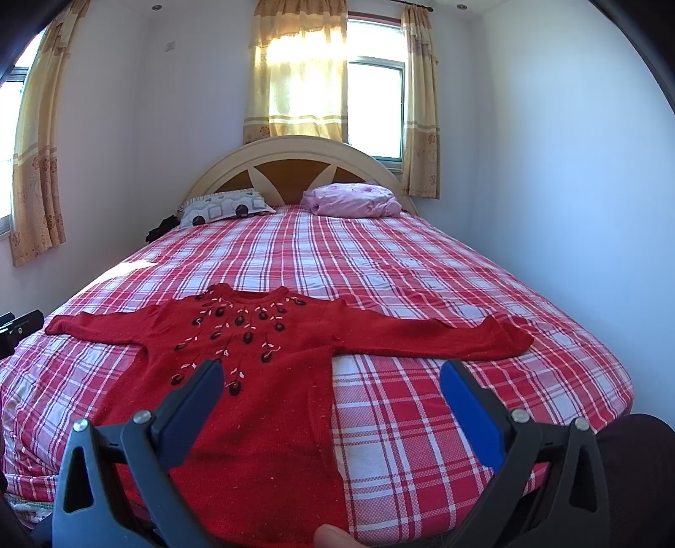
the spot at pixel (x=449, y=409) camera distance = 28.3 cm
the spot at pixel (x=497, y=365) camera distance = 34.6 cm
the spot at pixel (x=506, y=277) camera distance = 74.6 cm
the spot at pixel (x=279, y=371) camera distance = 34.7 cm
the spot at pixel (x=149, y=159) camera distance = 155.8 cm
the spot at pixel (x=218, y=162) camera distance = 165.8 cm
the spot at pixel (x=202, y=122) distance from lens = 153.2 cm
